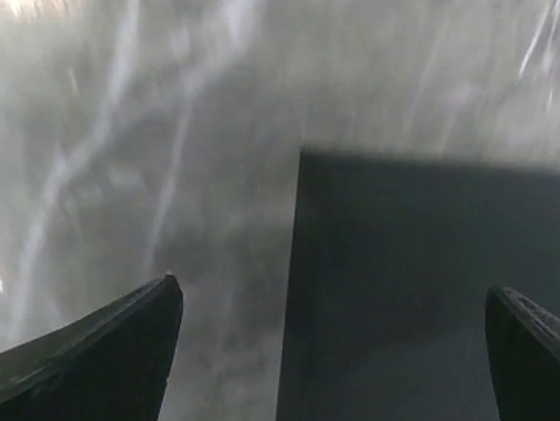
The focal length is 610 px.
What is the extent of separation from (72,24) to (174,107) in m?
0.033

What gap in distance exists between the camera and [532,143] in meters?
0.212

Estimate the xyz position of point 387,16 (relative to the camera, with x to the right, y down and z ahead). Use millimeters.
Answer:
(33, -60, 188)

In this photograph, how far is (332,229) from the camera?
0.640 ft

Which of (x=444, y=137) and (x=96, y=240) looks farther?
(x=444, y=137)

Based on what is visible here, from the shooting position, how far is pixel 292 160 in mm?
189

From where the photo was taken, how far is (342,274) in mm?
194

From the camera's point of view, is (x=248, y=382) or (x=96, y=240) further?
(x=248, y=382)

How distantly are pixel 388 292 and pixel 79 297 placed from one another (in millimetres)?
91

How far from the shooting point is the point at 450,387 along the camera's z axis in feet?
0.639

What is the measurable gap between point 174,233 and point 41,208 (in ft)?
0.118

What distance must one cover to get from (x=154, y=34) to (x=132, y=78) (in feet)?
0.043

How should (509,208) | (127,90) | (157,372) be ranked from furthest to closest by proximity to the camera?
1. (509,208)
2. (127,90)
3. (157,372)

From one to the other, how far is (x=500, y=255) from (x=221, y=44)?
0.110m

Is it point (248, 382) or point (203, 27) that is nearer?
point (203, 27)

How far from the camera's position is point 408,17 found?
19.0 centimetres

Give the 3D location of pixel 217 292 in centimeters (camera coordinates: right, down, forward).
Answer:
(-1.9, 2.5, 19.1)

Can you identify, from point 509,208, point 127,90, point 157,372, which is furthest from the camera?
point 509,208

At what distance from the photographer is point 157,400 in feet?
0.449

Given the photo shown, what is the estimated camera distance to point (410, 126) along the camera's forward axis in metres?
0.197

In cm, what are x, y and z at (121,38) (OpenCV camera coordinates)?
(-4.2, -4.6, 16.9)

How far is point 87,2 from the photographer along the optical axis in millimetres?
165

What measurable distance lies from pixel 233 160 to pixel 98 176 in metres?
0.038
